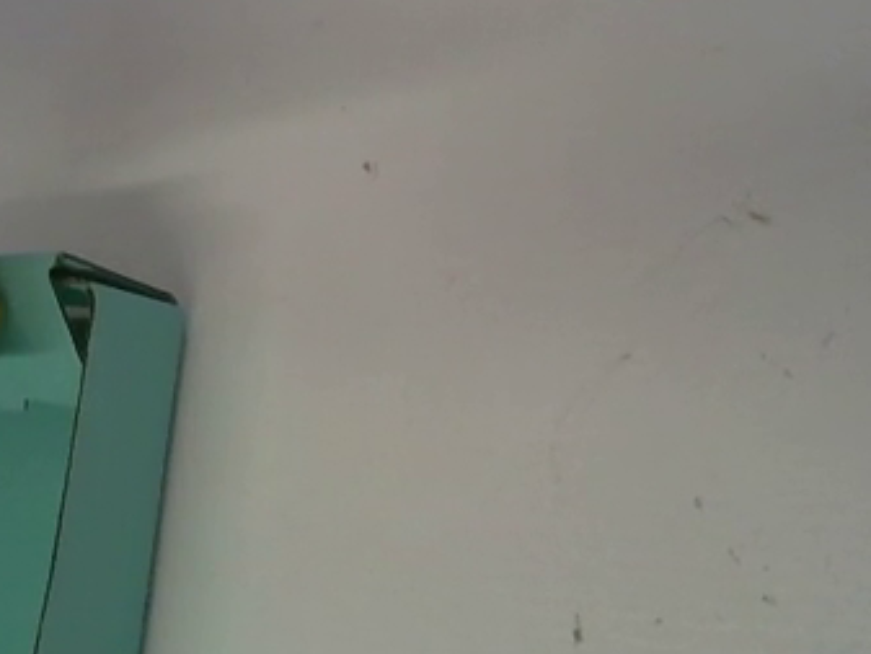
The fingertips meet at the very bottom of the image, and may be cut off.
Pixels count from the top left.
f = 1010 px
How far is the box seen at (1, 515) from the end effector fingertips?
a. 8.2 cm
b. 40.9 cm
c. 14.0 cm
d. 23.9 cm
d
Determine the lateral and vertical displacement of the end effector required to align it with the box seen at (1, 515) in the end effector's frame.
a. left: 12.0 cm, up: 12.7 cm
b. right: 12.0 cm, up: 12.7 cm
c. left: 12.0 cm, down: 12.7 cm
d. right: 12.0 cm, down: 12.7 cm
c
